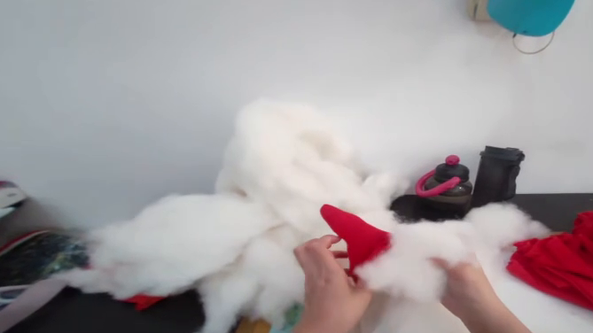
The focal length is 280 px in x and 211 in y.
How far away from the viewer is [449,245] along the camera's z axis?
253 mm

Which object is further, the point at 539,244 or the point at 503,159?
the point at 503,159

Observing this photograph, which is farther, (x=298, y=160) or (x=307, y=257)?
(x=298, y=160)

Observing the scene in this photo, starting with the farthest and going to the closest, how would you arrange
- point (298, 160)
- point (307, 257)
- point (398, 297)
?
point (298, 160) > point (307, 257) > point (398, 297)

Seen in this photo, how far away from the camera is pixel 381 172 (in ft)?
2.10

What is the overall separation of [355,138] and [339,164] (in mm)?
106

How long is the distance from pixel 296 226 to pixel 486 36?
0.56 meters

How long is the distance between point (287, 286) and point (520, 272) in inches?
13.73

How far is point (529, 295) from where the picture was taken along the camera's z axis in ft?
0.99

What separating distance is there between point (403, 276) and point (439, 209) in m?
0.45

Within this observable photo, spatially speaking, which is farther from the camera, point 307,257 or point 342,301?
point 307,257

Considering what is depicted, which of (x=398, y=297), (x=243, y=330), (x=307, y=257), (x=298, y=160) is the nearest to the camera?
(x=398, y=297)

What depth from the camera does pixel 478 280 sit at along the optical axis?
0.764 ft

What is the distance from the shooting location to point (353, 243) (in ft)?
1.00

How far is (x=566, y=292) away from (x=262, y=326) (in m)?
0.42

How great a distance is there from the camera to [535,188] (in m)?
0.56

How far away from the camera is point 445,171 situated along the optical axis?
56.5 cm

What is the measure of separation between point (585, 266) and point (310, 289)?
15.64 inches

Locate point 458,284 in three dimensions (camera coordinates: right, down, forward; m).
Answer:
(0.162, 0.162, 0.241)

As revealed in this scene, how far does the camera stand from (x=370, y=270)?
0.26 metres

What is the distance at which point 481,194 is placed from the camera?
55.7 centimetres

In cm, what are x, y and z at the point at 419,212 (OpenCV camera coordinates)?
(30.0, 14.9, 64.4)

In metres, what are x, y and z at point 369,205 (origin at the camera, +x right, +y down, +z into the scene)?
(0.111, 0.081, 0.429)
